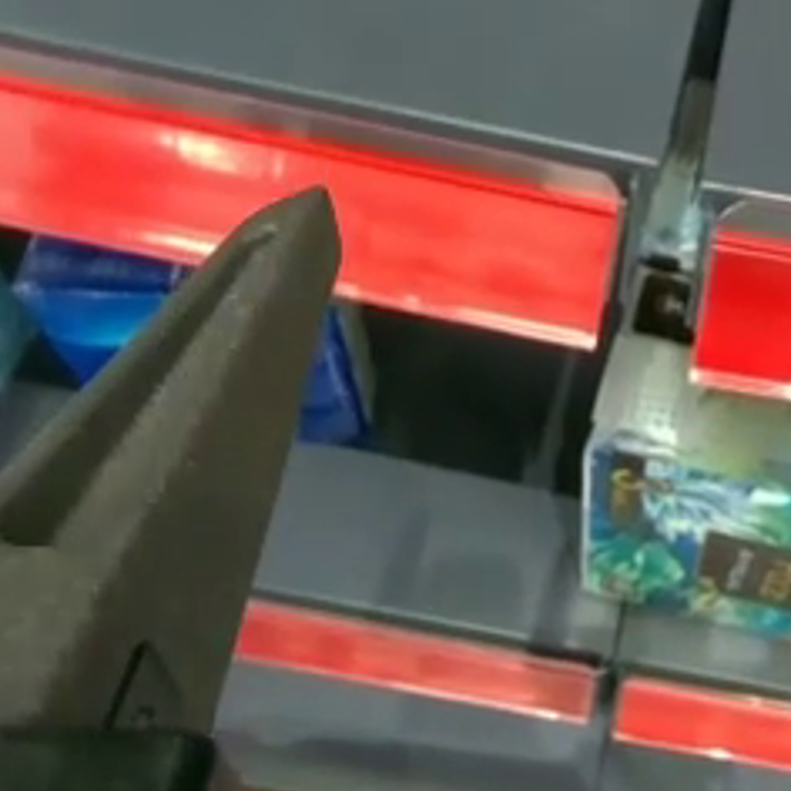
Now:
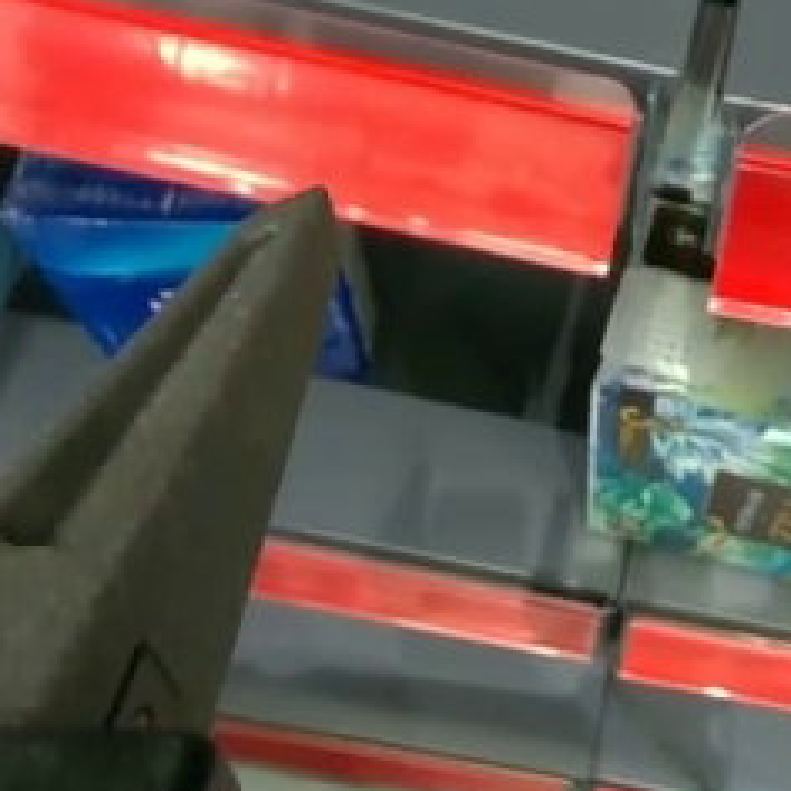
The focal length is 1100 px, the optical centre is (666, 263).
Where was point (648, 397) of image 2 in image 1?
[639, 460]
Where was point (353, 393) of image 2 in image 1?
[352, 458]
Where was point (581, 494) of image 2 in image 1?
[575, 556]
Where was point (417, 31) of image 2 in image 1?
[418, 126]
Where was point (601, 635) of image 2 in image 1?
[597, 695]
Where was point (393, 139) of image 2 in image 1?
[396, 225]
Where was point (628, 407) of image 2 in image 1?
[619, 470]
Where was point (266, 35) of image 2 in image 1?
[265, 129]
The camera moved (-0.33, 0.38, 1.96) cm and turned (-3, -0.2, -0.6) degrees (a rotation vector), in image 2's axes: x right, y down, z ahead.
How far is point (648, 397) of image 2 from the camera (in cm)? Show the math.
Same point in image 1: (639, 460)
Lens distortion: small
Corrected for the turn = (639, 460) rotated by (3, 0.2, 0.6) degrees = (641, 401)
Parallax in x = 641 − 648 = -7 px, too small to triangulate
Estimated depth ≈ 43.9 cm
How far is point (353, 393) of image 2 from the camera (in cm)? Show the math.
Same point in image 1: (352, 458)
Lens distortion: small
Corrected for the turn = (352, 458) rotated by (3, 0.2, 0.6) degrees = (357, 396)
Parallax in x = 357 − 353 = 4 px, too small to triangulate
Estimated depth ≈ 63.4 cm
